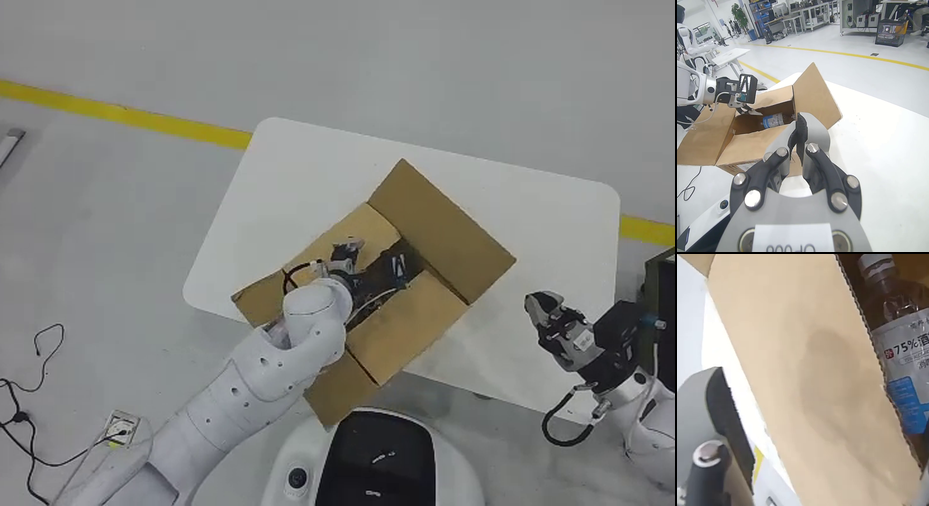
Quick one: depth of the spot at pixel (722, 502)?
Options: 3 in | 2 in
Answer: 3 in
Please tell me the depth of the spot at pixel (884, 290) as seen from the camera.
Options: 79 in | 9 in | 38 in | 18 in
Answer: 9 in
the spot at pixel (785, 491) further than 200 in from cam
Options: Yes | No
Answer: No
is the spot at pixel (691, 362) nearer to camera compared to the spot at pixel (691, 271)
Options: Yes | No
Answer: No
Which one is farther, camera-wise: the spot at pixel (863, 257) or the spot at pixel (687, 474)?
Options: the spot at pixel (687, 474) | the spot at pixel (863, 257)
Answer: the spot at pixel (863, 257)
